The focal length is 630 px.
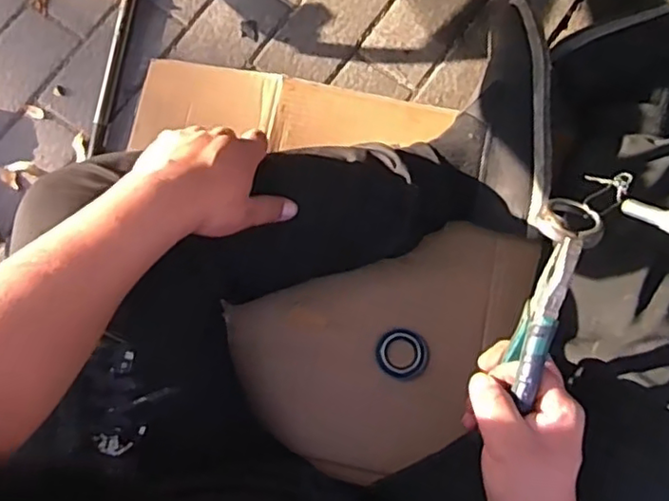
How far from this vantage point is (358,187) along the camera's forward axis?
655 millimetres

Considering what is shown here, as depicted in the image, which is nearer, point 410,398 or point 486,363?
point 486,363

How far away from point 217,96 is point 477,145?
13.10 inches

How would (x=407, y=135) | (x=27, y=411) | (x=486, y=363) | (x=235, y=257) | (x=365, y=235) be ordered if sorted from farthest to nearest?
(x=407, y=135) → (x=365, y=235) → (x=235, y=257) → (x=486, y=363) → (x=27, y=411)

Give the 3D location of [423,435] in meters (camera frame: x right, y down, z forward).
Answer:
(0.101, 0.210, 0.717)

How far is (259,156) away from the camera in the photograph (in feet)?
2.01

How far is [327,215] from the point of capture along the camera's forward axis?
65.5 cm

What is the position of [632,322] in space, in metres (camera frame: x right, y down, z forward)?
(0.276, 0.066, 0.583)

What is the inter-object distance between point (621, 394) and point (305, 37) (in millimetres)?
567

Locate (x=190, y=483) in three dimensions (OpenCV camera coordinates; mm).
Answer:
(-123, 199, 537)

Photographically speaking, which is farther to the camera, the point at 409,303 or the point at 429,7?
the point at 429,7

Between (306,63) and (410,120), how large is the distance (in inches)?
6.24

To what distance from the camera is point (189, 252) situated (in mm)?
561

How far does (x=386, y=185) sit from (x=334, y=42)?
0.26m

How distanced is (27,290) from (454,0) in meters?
0.65

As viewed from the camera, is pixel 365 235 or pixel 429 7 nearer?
pixel 365 235

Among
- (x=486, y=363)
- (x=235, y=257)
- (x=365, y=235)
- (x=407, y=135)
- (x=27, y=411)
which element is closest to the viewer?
(x=27, y=411)

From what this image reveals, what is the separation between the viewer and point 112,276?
480 millimetres

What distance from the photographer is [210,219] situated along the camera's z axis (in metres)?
0.55

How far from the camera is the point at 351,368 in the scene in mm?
714

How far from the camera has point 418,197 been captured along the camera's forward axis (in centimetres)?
68.2

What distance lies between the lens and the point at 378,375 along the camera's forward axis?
722 millimetres

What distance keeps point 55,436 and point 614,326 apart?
1.638 ft
